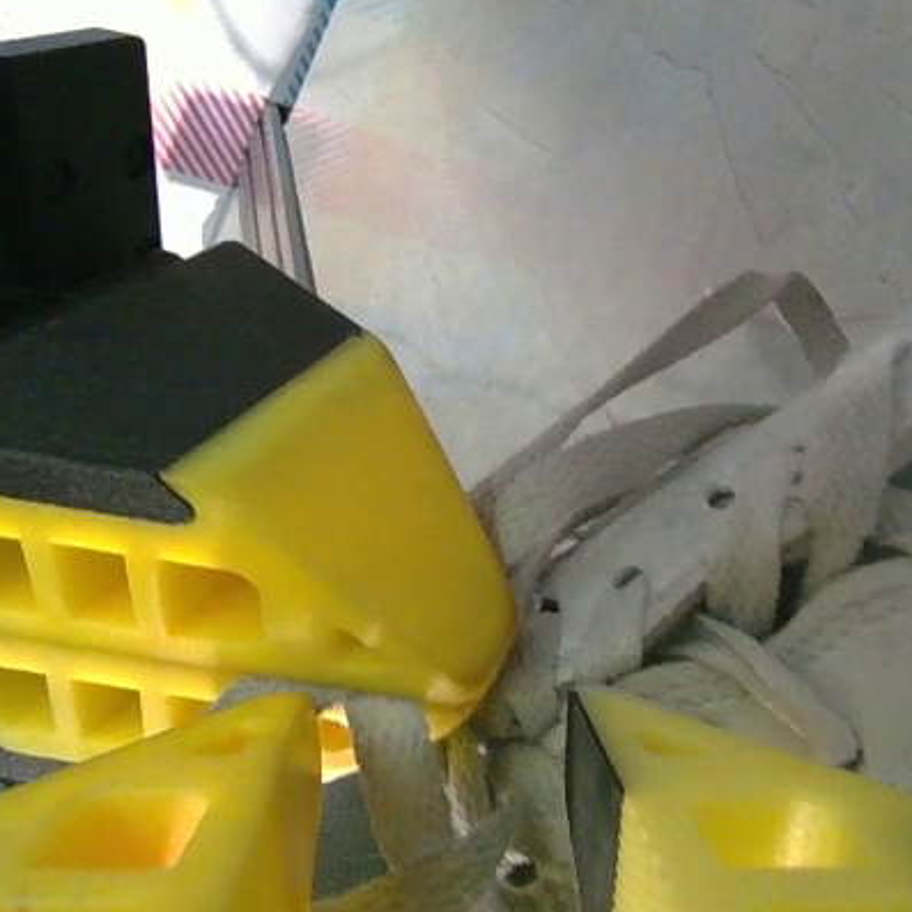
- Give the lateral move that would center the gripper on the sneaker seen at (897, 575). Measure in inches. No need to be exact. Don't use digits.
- two inches to the right
